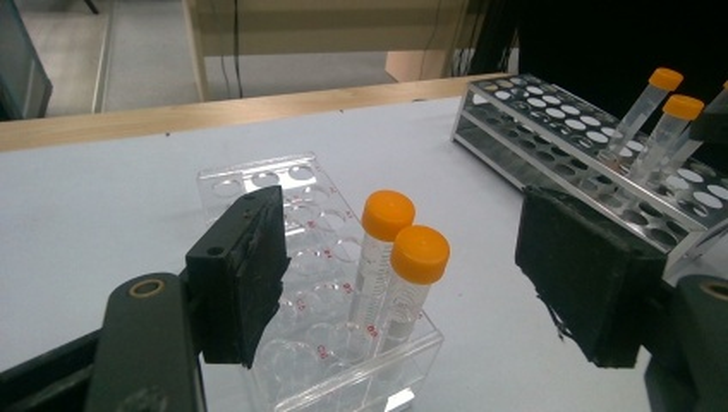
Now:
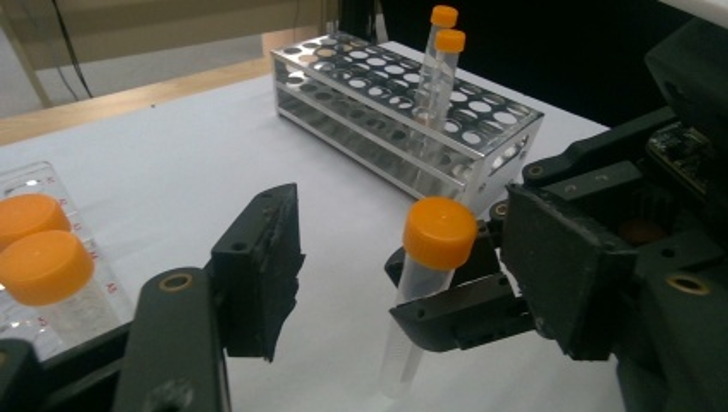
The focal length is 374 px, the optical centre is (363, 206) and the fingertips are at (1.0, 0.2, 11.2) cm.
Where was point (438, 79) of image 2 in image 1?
[653, 141]
